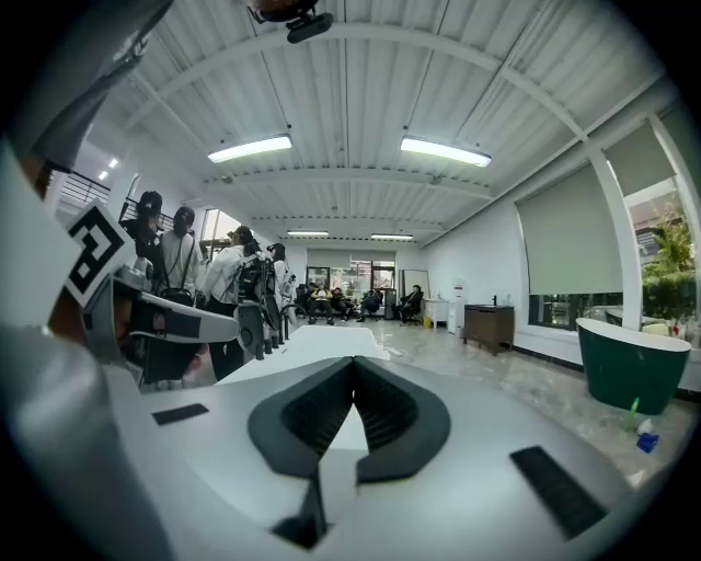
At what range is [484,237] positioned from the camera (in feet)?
9.572

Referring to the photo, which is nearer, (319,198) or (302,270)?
(319,198)

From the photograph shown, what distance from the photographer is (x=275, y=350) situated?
98.3 centimetres

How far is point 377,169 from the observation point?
93.70 inches

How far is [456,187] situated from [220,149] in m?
3.573

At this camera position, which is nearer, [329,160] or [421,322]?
[329,160]

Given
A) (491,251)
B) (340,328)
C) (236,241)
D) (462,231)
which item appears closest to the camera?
(236,241)

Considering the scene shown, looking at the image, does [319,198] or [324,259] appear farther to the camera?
[324,259]

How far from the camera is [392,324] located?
4723 millimetres

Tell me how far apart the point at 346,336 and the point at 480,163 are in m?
2.586

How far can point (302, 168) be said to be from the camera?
239.9 centimetres

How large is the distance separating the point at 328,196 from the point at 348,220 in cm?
120.2

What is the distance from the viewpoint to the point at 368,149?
6.520 ft

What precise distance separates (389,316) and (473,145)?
4.824m

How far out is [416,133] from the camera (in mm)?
1609

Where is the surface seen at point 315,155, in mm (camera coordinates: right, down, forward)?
(-517, -1814, 2122)

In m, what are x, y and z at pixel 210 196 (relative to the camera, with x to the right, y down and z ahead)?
(-3.012, -1.712, 2.721)

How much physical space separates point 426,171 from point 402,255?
3.151 m

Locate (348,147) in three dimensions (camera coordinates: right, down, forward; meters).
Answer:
(-0.023, -1.800, 1.965)

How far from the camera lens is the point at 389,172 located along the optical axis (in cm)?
237.2

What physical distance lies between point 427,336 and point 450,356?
3.899 feet

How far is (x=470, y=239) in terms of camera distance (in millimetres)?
3381

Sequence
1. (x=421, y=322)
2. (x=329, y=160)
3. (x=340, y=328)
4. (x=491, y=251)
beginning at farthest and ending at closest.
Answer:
(x=421, y=322), (x=491, y=251), (x=329, y=160), (x=340, y=328)
